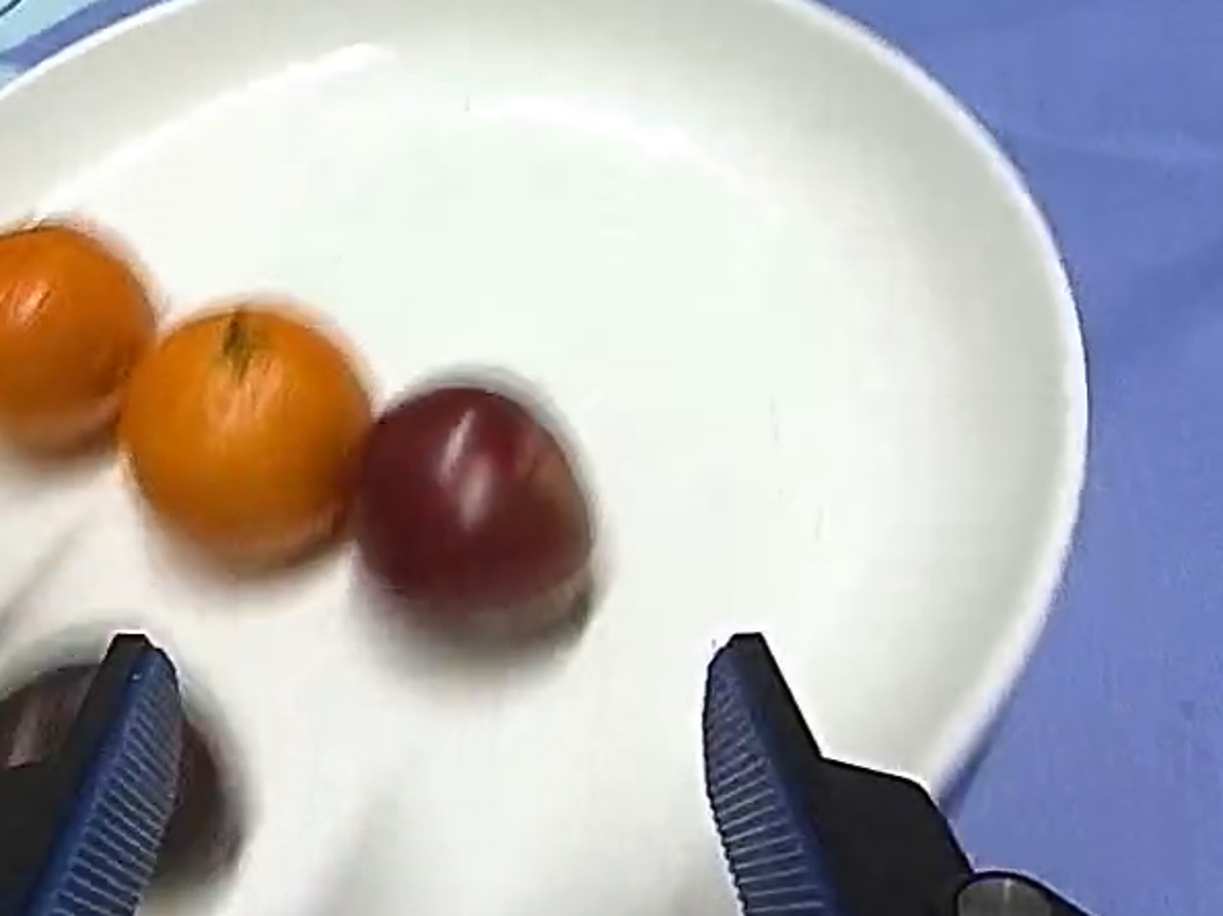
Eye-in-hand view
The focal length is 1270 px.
<question>What vertical direction in the picture is the dark fruit at (x=476, y=525) from the white plate at (x=659, y=192), up or down? Format: JSON</question>
<answer>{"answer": "down"}</answer>
<question>would the dark fruit at (x=476, y=525) travel farther from the camera or closer to it on its way to the white plate at (x=659, y=192)? Format: JSON</question>
<answer>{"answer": "farther"}</answer>
<question>Locate the dark fruit at (x=476, y=525) first; is the orange fruit at (x=248, y=404) on its left or right side in the image? Format: JSON</question>
<answer>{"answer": "left"}</answer>
<question>Is the white plate at (x=659, y=192) found to the left or right of the orange fruit at (x=248, y=404) in this wrist-cam image? Format: JSON</question>
<answer>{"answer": "right"}</answer>
